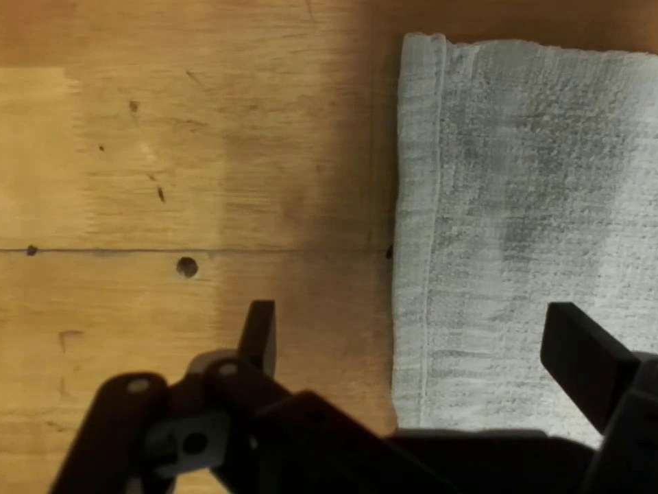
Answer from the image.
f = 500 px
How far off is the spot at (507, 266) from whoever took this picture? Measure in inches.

8.5 in

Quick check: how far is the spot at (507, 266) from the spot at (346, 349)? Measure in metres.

0.080 m

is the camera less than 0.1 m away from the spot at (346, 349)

no

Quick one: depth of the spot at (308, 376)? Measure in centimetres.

23.3 cm

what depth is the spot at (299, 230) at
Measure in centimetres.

21.6 cm

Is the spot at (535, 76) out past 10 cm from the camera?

yes

